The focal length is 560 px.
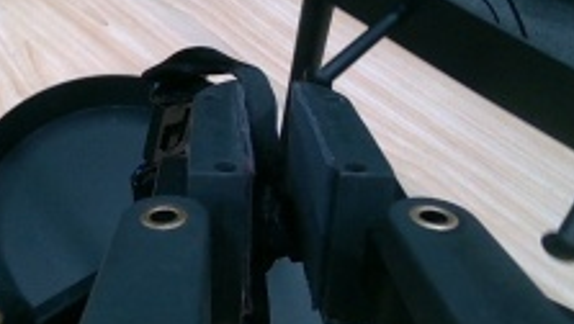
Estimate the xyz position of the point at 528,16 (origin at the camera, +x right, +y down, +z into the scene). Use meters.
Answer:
(0.653, -0.400, 1.574)

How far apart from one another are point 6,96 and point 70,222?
11.6 cm

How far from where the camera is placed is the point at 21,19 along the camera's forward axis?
1.346 ft

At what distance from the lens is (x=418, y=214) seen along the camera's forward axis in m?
0.074

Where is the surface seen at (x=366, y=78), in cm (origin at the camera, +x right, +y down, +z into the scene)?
(5.7, -6.2, 41.3)

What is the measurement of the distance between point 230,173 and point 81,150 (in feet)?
0.954

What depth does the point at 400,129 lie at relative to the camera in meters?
0.386

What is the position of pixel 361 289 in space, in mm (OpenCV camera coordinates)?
(10, 18, 85)

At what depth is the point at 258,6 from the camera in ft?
1.479

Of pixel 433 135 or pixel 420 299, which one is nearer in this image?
pixel 420 299

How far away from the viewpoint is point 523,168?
1.245 ft

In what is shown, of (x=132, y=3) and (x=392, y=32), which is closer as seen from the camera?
(x=392, y=32)

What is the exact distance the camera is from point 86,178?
32.9 centimetres

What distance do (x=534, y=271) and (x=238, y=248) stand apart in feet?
0.974

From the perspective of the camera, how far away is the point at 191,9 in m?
0.441

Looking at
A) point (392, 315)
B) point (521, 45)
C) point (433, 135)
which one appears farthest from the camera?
point (433, 135)

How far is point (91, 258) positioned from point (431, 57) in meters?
0.214

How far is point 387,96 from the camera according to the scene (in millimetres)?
404

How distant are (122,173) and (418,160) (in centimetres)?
18.8

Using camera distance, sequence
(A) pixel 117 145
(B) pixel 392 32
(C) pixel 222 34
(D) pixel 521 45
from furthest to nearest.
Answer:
(C) pixel 222 34 > (A) pixel 117 145 > (B) pixel 392 32 > (D) pixel 521 45

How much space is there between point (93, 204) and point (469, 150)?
24.2 centimetres

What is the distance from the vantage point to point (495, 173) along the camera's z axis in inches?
14.75

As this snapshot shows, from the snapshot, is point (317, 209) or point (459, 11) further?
point (459, 11)
